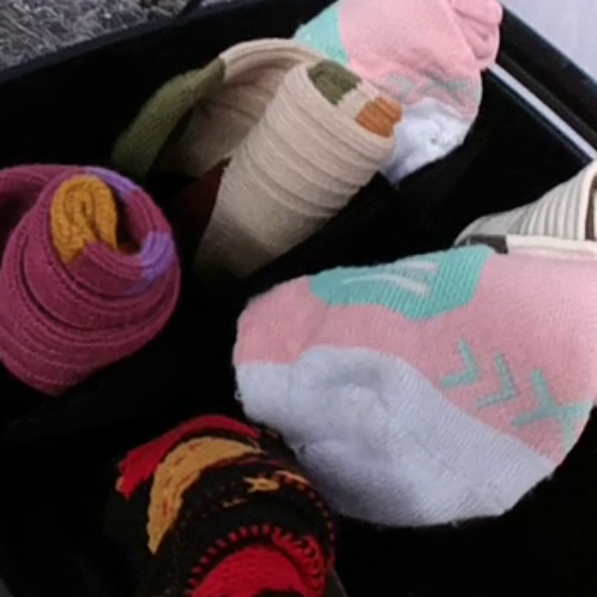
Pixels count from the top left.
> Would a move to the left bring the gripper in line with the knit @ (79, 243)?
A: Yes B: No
A
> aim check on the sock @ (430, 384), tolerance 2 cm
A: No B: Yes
A
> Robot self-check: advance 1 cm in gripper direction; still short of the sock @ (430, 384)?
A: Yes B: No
A
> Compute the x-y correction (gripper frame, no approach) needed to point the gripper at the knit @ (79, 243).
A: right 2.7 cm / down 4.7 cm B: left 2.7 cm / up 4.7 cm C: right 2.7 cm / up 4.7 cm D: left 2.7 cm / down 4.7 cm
B
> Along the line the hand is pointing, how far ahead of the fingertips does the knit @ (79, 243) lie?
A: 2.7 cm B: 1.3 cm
A
